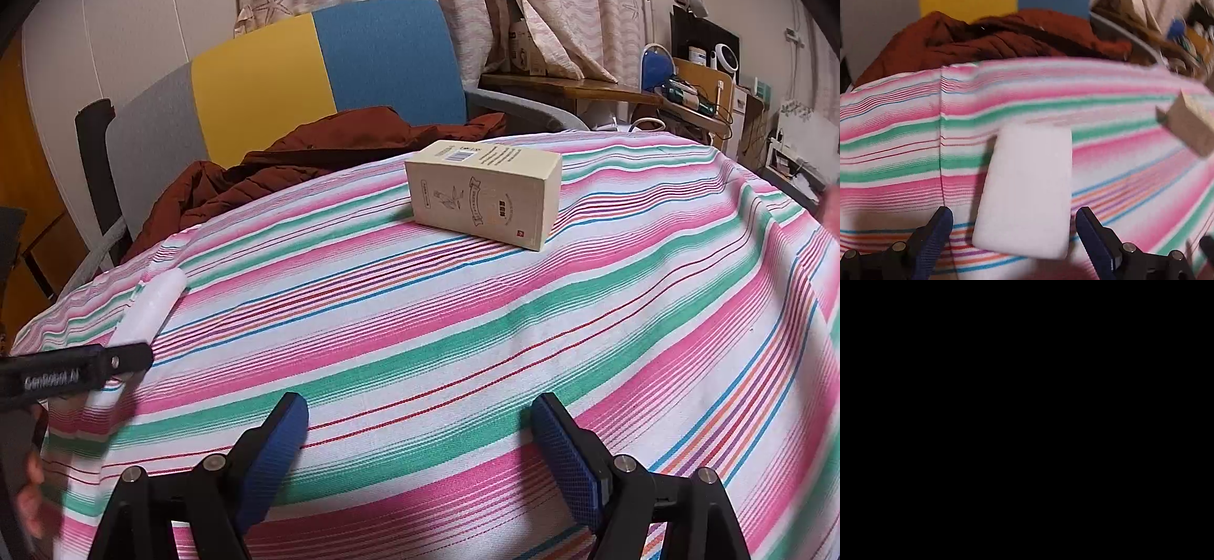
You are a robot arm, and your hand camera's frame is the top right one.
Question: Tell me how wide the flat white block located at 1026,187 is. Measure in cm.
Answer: 5.7 centimeters.

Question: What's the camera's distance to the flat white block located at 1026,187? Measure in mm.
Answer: 117 millimeters.

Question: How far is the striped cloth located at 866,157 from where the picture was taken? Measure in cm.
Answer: 13.9 centimeters.

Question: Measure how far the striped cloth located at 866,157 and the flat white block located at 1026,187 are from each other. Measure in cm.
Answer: 15.2 centimeters.

